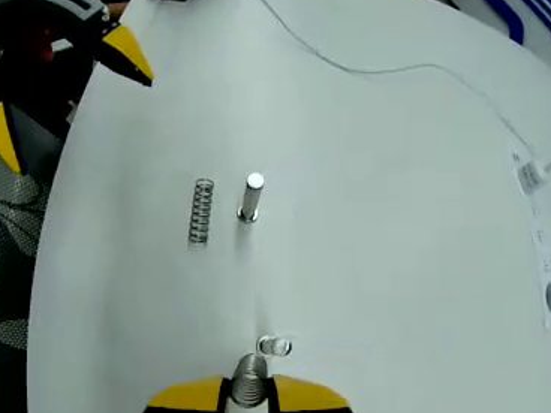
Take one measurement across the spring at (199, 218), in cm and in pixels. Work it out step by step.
Real span: about 5.5 cm
Opposite edges: (197, 243), (204, 178)
Apparent span = sqrt((204 - 197)^2 + (243 - 178)^2) = 65 px
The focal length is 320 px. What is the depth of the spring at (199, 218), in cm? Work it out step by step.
Distance = focal length * real span / apparent span = 320 * 5.5 / 65 = 27.1 cm
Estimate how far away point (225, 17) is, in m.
0.37
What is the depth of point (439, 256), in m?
0.27
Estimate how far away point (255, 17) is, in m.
0.37
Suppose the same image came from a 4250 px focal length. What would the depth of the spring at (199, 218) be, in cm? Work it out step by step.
Distance = focal length * real span / apparent span = 4250 * 5.5 / 65 = 359.6 cm
